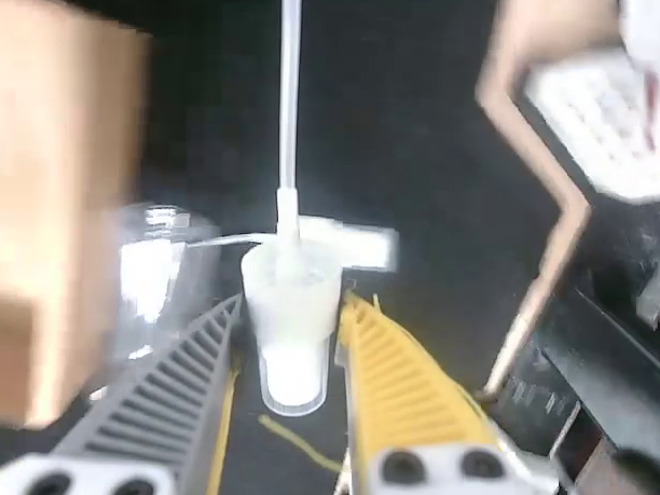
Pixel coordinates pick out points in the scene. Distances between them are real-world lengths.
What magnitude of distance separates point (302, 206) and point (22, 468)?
16.1cm

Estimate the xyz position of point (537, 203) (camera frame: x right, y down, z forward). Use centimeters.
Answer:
(8.9, -1.9, 21.5)

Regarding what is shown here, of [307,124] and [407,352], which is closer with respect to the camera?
[407,352]

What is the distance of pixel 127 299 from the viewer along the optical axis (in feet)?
0.78

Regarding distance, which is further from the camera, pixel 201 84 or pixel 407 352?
pixel 201 84

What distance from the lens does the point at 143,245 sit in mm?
229

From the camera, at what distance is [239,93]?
206mm

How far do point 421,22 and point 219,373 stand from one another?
160mm

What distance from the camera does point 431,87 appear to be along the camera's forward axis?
20.1cm

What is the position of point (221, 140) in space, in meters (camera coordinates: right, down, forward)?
(-0.047, -0.047, 0.212)

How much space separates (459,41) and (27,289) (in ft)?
0.77

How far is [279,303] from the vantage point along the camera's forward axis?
0.12m

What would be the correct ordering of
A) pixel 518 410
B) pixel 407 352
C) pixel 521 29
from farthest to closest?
1. pixel 518 410
2. pixel 521 29
3. pixel 407 352

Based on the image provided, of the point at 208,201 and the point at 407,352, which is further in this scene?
the point at 208,201

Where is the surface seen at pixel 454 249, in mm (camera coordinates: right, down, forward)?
(56, 1, 223)

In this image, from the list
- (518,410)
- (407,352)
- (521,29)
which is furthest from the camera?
(518,410)

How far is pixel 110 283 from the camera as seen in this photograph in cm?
23.5

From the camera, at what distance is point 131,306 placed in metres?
0.24

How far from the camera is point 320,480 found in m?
0.27

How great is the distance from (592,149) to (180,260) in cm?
18.9

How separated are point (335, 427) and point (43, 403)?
137 millimetres

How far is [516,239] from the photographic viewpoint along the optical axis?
0.722 feet

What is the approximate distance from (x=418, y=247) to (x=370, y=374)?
0.418 feet
